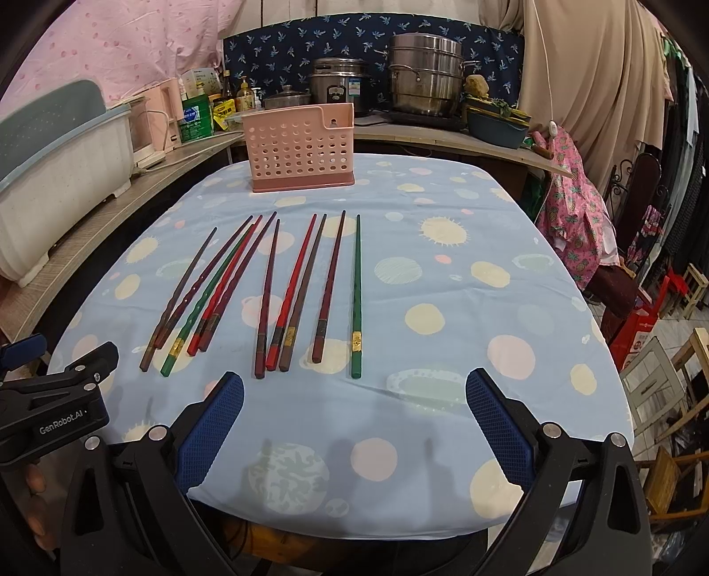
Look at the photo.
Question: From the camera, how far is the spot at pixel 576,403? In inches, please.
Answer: 6.4 inches

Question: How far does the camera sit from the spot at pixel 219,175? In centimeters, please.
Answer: 54.2 centimeters

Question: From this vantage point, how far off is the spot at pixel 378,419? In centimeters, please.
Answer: 17.3 centimeters

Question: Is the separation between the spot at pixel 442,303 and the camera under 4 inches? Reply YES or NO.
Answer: NO

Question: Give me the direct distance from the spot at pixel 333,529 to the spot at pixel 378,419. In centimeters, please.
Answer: 8.2 centimeters

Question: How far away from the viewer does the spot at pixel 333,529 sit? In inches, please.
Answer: 4.7 inches

